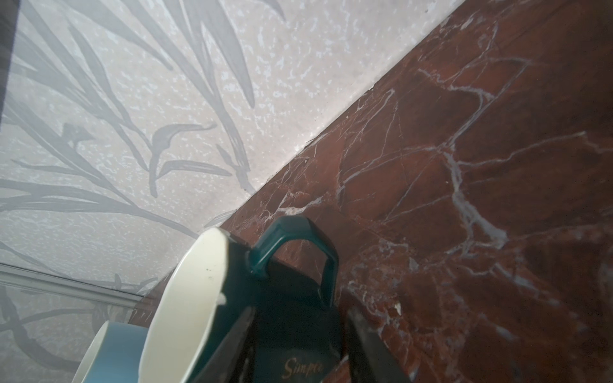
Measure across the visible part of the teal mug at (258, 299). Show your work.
True size ≈ 11.4 cm
Endpoints: (161, 299), (333, 299)
Size in pixels = 333 − 161 = 172 px
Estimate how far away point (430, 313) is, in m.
0.131
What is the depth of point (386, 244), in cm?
17.1
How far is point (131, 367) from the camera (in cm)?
26.9
